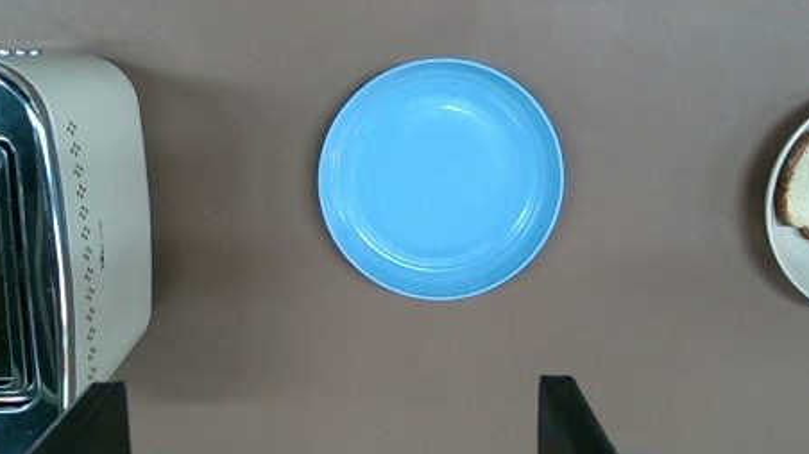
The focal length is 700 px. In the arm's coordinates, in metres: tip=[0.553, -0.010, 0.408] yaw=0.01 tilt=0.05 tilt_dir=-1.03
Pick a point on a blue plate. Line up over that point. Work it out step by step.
Blue plate: pixel (441, 159)
Spot straight below the gripper: (357, 145)
Offset right in the picture ≈ 0.069 m
Offset up in the picture ≈ -0.015 m
Picture right, in the arm's axes = (cos(yaw), sin(yaw)) = (cos(0.01), sin(0.01)) = (1.000, 0.010)
Picture up, in the arm's axes = (-sin(yaw), cos(yaw)) = (-0.010, 1.000)
Move = offset right × picture right + offset up × picture up = 0.069 × (1.000, 0.010) + (-0.015) × (-0.010, 1.000) = (0.069, -0.014) m
New position = tip + move = (0.553, -0.010) + (0.069, -0.014) = (0.622, -0.024) m
Distance to move = √(0.069² + (-0.014)²) = 0.070 m
Lined up to begin with (within 0.02 m)? 0.070 ≥ 0.02, so no
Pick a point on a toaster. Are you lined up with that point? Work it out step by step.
Toaster: pixel (11, 151)
Spot straight below the gripper: (357, 145)
Offset right in the picture ≈ -0.193 m
Offset up in the picture ≈ 0.026 m
Picture right, in the arm's axes = (cos(yaw), sin(yaw)) = (cos(0.01), sin(0.01)) = (1.000, 0.010)
Picture up, in the arm's axes = (-sin(yaw), cos(yaw)) = (-0.010, 1.000)
Move = offset right × picture right + offset up × picture up = -0.193 × (1.000, 0.010) + 0.026 × (-0.010, 1.000) = (-0.193, 0.024) m
New position = tip + move = (0.553, -0.010) + (-0.193, 0.024) = (0.360, 0.014) m
Distance to move = √((-0.193)² + 0.024²) = 0.194 m
Lined up (within 0.02 m)? 0.194 ≥ 0.02, so no
